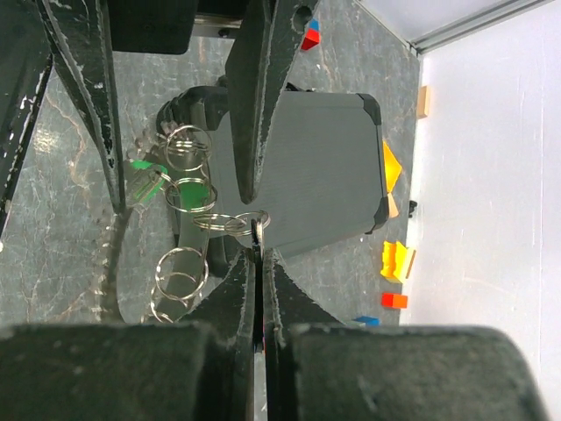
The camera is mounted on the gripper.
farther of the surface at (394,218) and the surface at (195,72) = surface at (394,218)
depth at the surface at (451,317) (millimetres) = 748
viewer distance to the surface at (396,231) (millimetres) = 798
